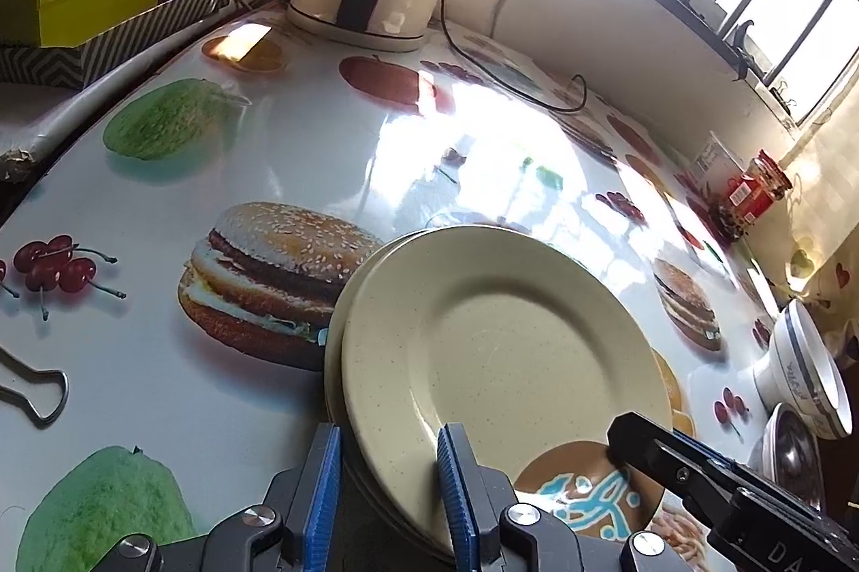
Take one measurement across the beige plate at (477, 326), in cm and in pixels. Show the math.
Actual span ≈ 9.7 cm
Edge pixels: (417, 236), (536, 458)
Apparent span = √((536 - 417)² + (458 - 236)²) = 252 px
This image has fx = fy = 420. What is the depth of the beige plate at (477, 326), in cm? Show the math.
Depth = focal length × actual span / apparent span = 420 × 9.7 / 252 = 16.2 cm
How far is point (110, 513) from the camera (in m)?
0.107
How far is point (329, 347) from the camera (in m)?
0.140
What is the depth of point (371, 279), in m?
0.147
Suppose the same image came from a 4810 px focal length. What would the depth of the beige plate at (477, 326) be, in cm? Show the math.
Depth = focal length × actual span / apparent span = 4810 × 9.7 / 252 = 185.1 cm
